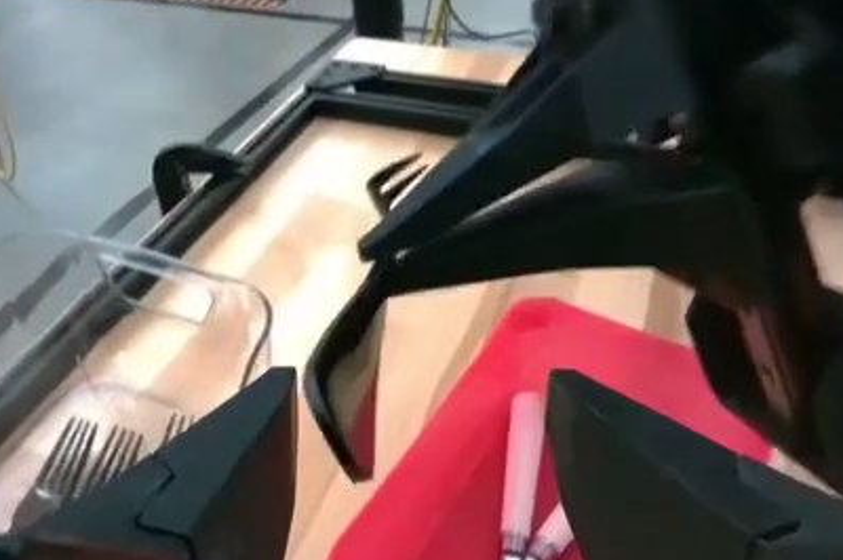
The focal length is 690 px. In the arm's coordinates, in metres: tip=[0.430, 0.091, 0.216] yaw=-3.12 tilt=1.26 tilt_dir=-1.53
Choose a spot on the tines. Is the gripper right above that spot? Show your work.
Tines: at (382, 270)
Spot straight below the gripper: below the picture
Offset right in the picture: about -0.006 m
Offset up in the picture: about 0.047 m
Picture right, in the arm's axes = (cos(yaw), sin(yaw)) = (cos(-3.12), sin(-3.12)) = (-1.000, -0.022)
Picture up, in the arm's axes = (-sin(yaw), cos(yaw)) = (0.022, -1.000)
Move = offset right * picture right + offset up * picture up = -0.006 * (-1.000, -0.022) + 0.047 * (0.022, -1.000) = (0.007, -0.047) m
New position = tip + move = (0.430, 0.091) + (0.007, -0.047) = (0.437, 0.044) m
Length of the move = sqrt(0.007^2 + (-0.047)^2) = 0.048 m
Lined up (within 0.02 m)? 0.048 >= 0.02, so no
